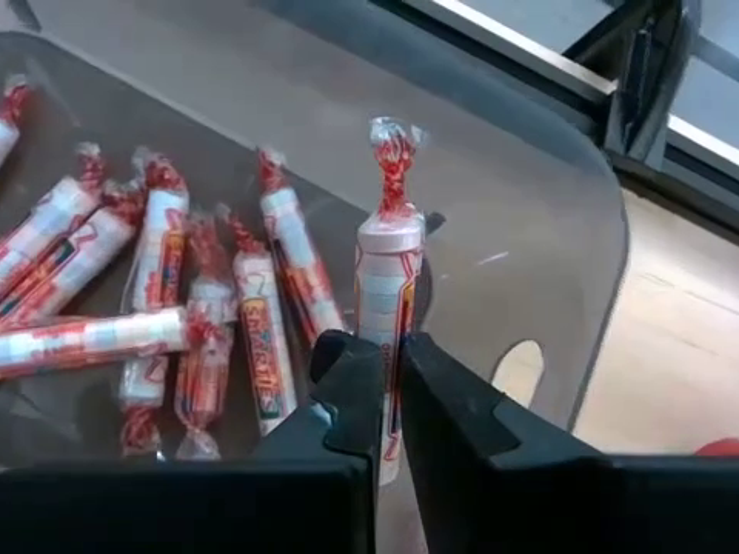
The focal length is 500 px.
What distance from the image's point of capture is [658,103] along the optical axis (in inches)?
7.01

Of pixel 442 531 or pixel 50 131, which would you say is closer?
pixel 442 531

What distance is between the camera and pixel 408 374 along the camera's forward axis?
3.63 inches

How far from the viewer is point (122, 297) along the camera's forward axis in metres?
0.14

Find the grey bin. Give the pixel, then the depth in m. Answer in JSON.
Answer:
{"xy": [538, 231], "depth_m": 0.196}

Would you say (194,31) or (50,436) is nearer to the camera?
(50,436)

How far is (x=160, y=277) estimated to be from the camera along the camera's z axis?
0.457 feet

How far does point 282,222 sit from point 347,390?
0.09 metres

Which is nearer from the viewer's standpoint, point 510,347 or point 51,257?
point 51,257

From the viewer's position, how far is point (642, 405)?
0.644 feet

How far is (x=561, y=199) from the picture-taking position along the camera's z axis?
20.1cm

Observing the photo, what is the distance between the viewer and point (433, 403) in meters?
0.08

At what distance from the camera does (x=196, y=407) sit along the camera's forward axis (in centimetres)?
13.6

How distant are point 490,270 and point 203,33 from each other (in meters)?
0.13

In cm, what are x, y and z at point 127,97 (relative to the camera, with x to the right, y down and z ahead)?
(-8.1, -6.0, 16.3)

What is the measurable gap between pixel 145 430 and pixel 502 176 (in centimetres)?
15.2

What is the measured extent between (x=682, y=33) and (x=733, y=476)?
0.19 meters

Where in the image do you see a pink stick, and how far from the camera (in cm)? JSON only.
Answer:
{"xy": [385, 270], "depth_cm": 10.6}

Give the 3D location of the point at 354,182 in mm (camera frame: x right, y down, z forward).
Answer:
(-5, -33, 175)
